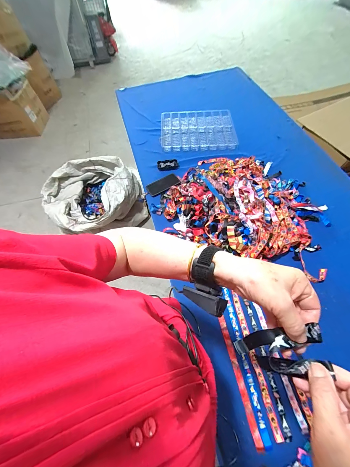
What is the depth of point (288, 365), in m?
0.26
